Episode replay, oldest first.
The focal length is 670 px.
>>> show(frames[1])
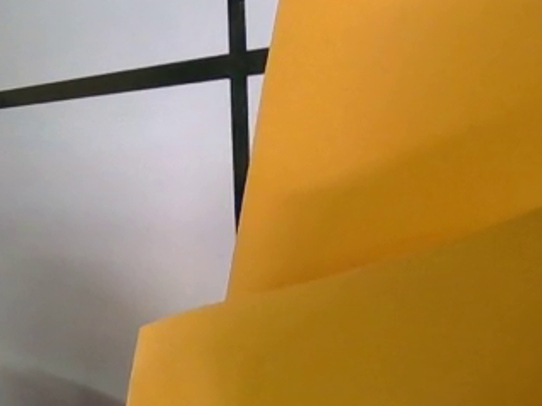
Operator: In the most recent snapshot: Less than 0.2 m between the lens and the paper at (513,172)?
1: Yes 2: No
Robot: 1: Yes
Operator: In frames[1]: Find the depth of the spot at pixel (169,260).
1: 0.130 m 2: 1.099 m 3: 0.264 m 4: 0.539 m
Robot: 1: 0.130 m
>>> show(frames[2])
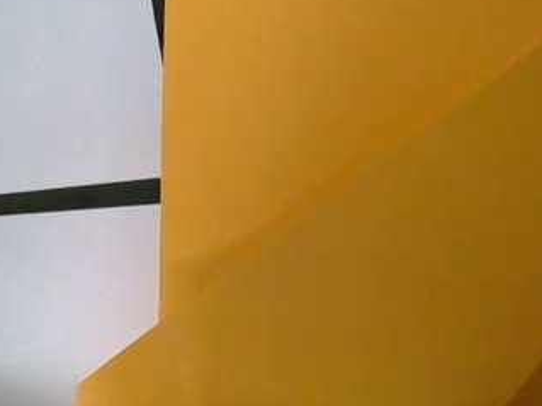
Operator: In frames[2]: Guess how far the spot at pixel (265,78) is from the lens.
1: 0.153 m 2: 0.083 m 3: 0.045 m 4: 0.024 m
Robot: 2: 0.083 m
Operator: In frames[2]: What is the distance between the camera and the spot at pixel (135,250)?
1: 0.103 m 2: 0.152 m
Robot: 1: 0.103 m
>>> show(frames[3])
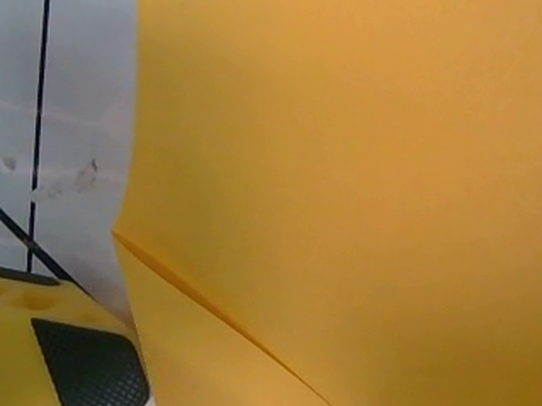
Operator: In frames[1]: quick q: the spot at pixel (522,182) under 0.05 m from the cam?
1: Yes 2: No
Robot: 2: No
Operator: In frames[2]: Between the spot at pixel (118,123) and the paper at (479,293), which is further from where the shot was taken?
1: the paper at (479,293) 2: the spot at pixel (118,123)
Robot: 2: the spot at pixel (118,123)
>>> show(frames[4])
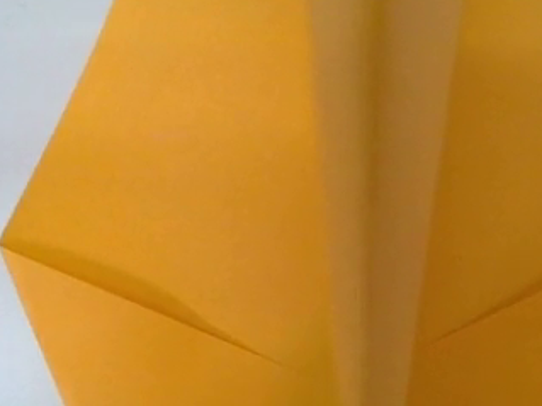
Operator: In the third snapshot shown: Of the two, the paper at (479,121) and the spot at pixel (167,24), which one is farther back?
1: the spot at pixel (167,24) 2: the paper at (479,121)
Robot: 1: the spot at pixel (167,24)
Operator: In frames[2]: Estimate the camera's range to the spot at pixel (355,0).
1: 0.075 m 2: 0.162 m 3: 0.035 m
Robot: 1: 0.075 m
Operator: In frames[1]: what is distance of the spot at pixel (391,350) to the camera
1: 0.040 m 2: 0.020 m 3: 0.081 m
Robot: 3: 0.081 m
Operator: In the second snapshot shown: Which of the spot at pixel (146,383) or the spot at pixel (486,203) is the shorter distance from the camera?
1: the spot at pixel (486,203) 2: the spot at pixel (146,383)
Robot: 1: the spot at pixel (486,203)
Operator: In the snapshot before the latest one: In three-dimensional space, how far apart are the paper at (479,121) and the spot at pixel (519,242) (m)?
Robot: 0.014 m
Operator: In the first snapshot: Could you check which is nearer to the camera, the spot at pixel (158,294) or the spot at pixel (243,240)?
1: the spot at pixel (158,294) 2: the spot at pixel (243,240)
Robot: 2: the spot at pixel (243,240)
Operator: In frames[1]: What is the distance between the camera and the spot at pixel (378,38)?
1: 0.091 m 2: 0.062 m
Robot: 1: 0.091 m
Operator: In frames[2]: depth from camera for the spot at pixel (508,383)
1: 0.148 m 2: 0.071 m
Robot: 2: 0.071 m
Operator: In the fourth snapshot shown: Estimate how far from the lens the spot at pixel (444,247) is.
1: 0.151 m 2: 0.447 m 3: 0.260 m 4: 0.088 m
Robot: 4: 0.088 m
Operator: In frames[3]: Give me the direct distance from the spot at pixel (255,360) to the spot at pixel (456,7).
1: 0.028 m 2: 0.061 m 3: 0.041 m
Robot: 2: 0.061 m
